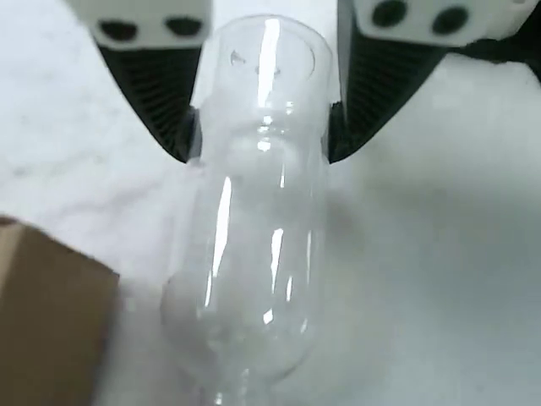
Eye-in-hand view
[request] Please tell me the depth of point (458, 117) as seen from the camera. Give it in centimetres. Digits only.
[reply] 15.6
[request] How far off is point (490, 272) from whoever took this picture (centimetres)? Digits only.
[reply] 13.1
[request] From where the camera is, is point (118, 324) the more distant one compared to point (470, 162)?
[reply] no
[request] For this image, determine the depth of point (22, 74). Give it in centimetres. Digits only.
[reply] 16.6
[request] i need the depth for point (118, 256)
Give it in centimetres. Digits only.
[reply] 13.4
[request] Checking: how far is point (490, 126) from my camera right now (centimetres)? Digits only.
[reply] 15.4
